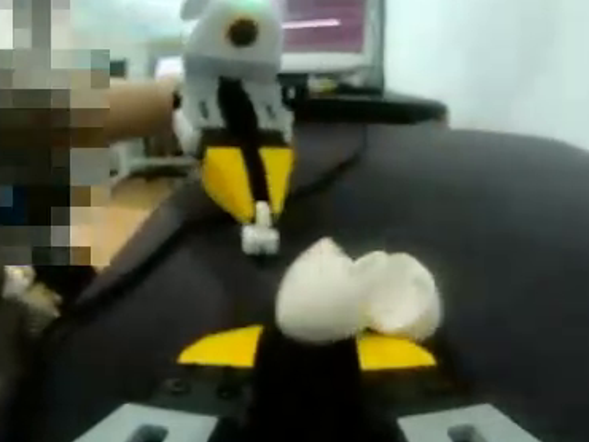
Question: what is distance of the open case @ 360,293 to the camera
Measure in cm. Use a full sentence.
Answer: Looking through the camera, the open case @ 360,293 is about 10.5 centimeters away.

Question: How far off is the earphone @ 260,239 from whoever took this picture (cm)? Use a full sentence.
Answer: The z-distance from the camera to the earphone @ 260,239 is 18.1 centimeters.

Question: Which sits further from the lens, point 147,50 or point 411,116? Use a full sentence.
Answer: Out of point 411,116 and point 147,50, the one further from the camera is point 147,50.

